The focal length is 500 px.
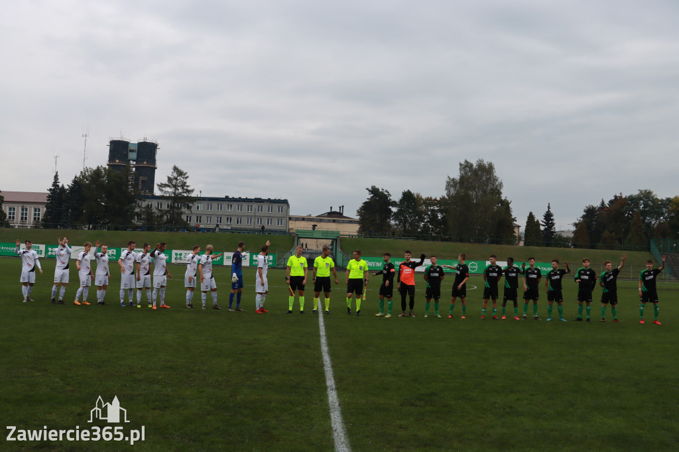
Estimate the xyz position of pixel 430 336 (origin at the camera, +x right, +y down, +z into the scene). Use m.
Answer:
(2.19, 2.67, 12.16)

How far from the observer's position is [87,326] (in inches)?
468

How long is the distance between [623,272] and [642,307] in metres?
45.9

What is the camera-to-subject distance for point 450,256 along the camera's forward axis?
67.6 metres

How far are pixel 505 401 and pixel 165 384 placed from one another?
4.70 m

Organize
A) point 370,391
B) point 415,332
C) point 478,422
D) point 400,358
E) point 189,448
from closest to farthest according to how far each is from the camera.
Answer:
point 189,448 → point 478,422 → point 370,391 → point 400,358 → point 415,332

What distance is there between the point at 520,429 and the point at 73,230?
256 ft

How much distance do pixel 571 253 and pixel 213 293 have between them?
69128 millimetres

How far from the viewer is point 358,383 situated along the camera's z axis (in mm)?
7484

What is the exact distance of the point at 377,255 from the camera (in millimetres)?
63219

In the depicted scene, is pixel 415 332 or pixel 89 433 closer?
pixel 89 433

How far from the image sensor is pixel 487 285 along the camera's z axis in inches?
653

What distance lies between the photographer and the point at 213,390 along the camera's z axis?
22.6 feet

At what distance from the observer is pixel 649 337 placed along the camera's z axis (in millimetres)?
12898

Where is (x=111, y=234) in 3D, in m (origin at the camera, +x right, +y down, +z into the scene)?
(-31.57, 1.15, 69.81)

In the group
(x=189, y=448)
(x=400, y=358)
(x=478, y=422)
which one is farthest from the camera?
(x=400, y=358)

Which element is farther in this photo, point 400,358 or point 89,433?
point 400,358

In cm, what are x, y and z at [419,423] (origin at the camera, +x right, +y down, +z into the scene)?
(93, 229, 585)

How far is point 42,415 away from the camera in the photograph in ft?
18.6

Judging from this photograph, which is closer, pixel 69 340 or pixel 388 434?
pixel 388 434

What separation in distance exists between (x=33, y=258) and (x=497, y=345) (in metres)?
14.7

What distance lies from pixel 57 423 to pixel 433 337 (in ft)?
27.6

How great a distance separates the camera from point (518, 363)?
30.3ft
